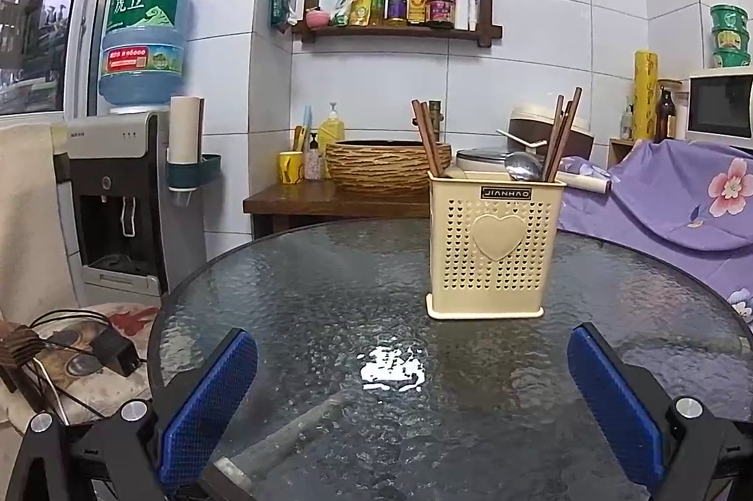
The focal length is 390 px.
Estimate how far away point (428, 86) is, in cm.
139.1
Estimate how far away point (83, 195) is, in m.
0.767
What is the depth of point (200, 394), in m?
0.078
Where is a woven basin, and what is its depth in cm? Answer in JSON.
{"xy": [369, 167], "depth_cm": 103.3}
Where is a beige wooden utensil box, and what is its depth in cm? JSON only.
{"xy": [493, 223], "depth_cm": 38.9}
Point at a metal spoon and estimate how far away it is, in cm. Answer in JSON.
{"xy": [524, 167], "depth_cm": 45.2}
